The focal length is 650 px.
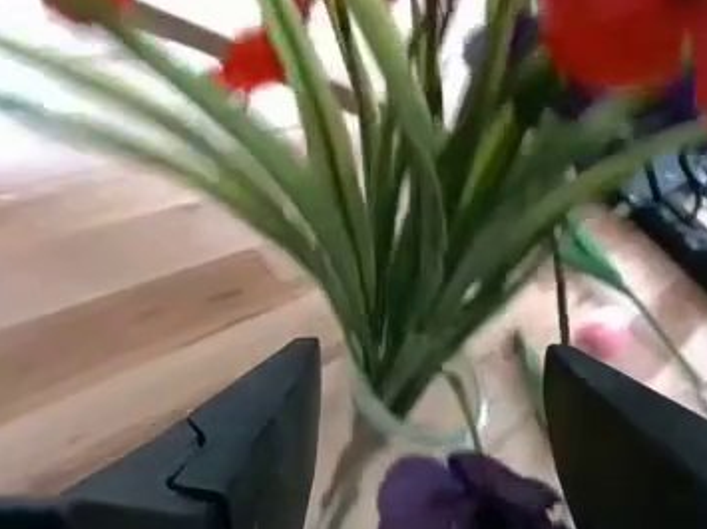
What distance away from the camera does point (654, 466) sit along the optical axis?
0.070 meters

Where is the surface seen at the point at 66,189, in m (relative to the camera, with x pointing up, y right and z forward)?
(0.042, -0.160, 0.368)

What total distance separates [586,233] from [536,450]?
0.253 meters

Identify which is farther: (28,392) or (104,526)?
(28,392)

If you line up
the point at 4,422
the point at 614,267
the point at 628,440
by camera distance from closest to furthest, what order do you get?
1. the point at 628,440
2. the point at 4,422
3. the point at 614,267

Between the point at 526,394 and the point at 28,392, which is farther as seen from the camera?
the point at 526,394

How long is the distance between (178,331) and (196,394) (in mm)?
37

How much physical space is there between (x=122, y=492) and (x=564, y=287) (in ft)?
1.582

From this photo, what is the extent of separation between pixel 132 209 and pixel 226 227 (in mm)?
55

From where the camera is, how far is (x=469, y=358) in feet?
1.365

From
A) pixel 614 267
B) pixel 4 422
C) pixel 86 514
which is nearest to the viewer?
pixel 86 514

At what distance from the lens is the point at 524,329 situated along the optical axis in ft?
1.500

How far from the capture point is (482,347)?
0.430m

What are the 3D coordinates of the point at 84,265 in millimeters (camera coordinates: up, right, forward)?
(0, -139, 341)

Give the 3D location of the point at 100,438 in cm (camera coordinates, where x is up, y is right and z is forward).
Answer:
(-7.6, -11.0, 28.7)

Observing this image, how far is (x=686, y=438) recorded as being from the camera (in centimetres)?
7.0

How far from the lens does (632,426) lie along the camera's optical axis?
7.4cm

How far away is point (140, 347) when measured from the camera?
1.062 ft

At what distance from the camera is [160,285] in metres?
0.352

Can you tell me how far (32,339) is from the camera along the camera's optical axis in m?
0.304
